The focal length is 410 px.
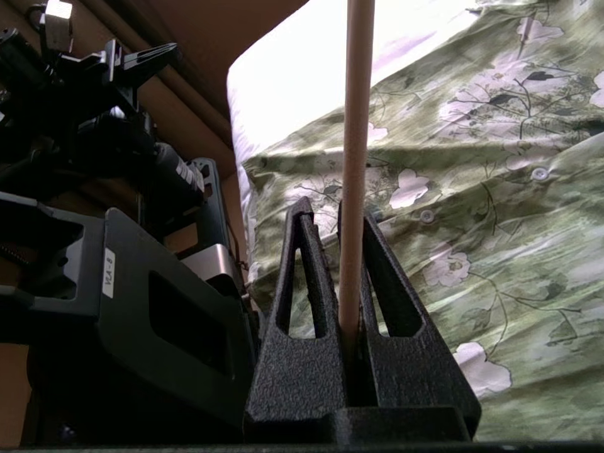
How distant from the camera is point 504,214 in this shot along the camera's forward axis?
360 mm

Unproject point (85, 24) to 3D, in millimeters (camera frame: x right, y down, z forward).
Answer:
(-614, -573, 1138)

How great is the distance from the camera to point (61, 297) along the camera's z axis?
26.0 cm

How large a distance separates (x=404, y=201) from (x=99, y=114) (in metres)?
0.402

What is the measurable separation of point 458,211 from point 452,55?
224 millimetres

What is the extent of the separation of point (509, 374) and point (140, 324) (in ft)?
0.891

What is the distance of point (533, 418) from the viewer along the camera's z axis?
0.274 meters

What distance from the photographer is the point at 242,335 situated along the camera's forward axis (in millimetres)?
480

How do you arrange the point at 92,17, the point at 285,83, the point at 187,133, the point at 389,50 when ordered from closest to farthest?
the point at 389,50
the point at 285,83
the point at 92,17
the point at 187,133

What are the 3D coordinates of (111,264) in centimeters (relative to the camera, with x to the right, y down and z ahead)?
(-13.8, 2.7, 29.1)

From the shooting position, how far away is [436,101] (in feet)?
1.532

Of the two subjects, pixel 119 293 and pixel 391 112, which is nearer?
pixel 119 293

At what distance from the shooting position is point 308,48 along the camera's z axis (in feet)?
2.228

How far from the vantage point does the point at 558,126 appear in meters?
0.372

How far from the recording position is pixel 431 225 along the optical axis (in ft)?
1.257

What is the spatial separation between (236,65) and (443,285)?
2.070 feet

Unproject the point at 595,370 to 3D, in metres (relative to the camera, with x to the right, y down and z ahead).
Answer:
(0.198, 0.097, 0.270)

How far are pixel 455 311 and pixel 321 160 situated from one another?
0.246 meters

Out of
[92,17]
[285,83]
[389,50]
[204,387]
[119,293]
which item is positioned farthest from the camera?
[92,17]

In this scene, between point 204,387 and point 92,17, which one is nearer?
point 204,387

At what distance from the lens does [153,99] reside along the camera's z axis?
1360 mm

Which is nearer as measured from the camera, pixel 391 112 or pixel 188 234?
pixel 391 112

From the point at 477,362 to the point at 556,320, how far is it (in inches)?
2.52
